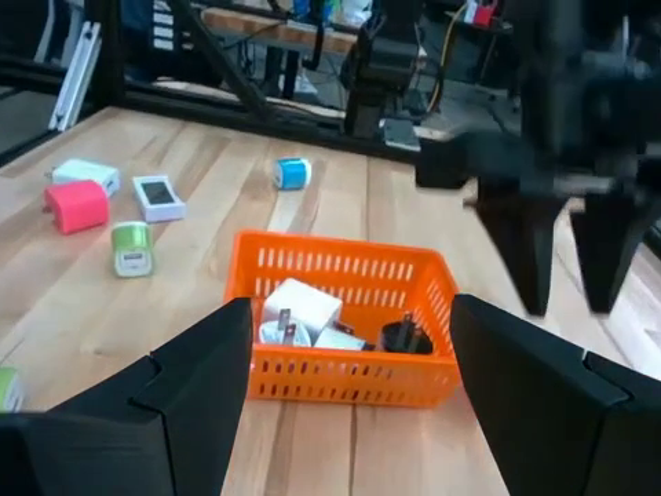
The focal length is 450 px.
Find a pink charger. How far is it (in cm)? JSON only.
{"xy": [76, 200], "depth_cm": 36.7}
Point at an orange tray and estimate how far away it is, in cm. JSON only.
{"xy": [391, 280], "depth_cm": 34.6}
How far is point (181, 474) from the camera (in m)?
0.07
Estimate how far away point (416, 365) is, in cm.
25.4
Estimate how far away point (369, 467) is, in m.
0.25
